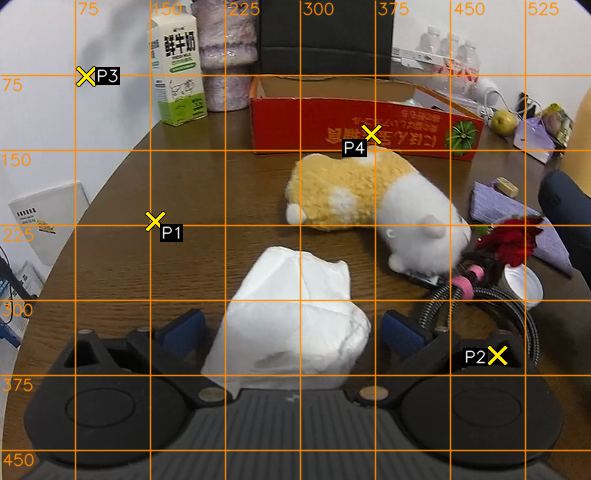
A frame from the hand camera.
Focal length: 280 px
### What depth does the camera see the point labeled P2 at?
7.4 cm from the camera.

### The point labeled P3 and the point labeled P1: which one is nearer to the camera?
That's the point labeled P1.

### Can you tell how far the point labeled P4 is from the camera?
31.0 cm or so.

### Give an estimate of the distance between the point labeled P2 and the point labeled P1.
26.0 cm

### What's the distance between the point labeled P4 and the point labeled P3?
Roughly 68.2 cm.

